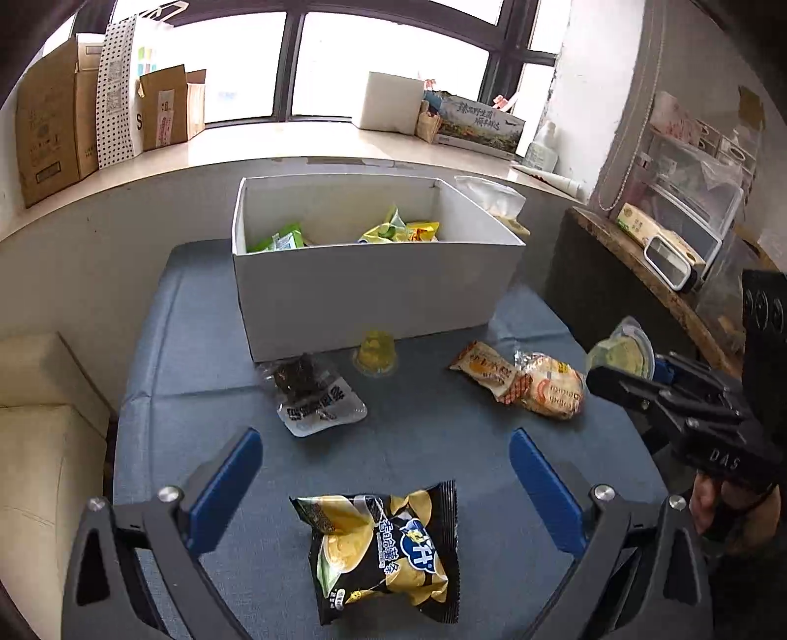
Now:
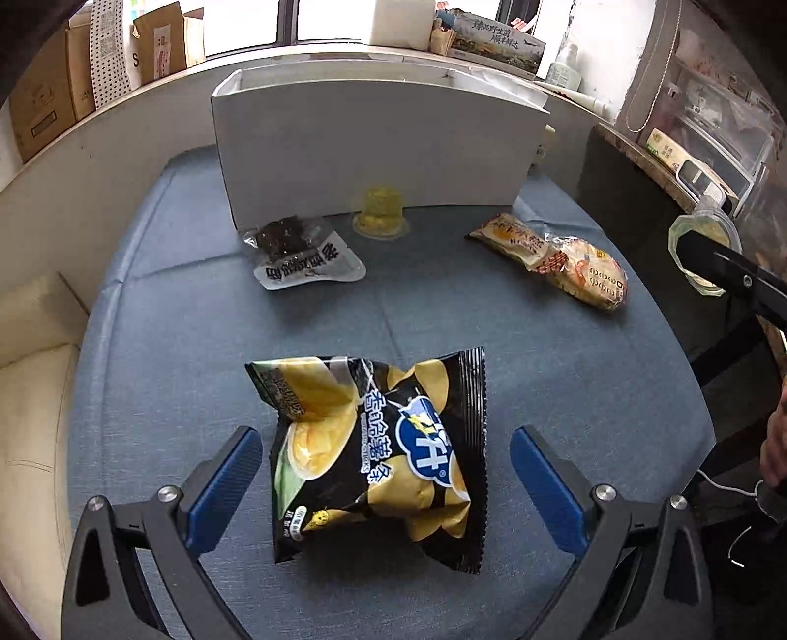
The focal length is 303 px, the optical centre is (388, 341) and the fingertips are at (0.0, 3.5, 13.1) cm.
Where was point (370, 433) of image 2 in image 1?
[384, 545]
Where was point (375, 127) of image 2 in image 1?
[372, 284]
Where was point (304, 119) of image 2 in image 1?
[314, 280]
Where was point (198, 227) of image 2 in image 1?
[216, 349]
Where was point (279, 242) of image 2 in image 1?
[295, 384]
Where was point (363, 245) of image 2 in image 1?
[363, 384]
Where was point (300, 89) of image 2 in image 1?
[308, 253]
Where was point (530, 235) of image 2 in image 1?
[500, 365]
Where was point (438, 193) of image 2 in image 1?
[422, 324]
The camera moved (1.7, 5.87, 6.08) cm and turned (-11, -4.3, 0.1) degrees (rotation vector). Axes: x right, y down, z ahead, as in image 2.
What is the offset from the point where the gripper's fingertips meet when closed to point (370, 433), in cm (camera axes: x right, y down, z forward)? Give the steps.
Match in image 1: (384, 545)
Lens distortion: too large to triangulate
Depth by eye ~ 11.1 cm
Right of the camera = (x - centre x) * depth / focal length = (370 - 388) * 11.1 / 303 = -0.7 cm
Down from the camera = (y - centre y) * depth / focal length = (433 - 341) * 11.1 / 303 = 3.4 cm
Offset = (right, down, depth) - fingertips = (-0.7, 3.4, 11.1) - (0.0, 3.5, 13.1) = (-0.7, -0.1, -2.0) cm
Between the fingers? yes
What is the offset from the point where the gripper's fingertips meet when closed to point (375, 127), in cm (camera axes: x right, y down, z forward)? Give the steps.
Match in image 1: (372, 284)
Lens distortion: too large to triangulate
Depth by eye ~ 18.1 cm
Right of the camera ~ -1.0 cm
Down from the camera ~ -15.6 cm
Offset = (right, down, depth) - fingertips = (-1.0, -15.6, 18.1) - (0.0, 3.5, 13.1) = (-1.0, -19.1, 5.0) cm
Between the fingers? no
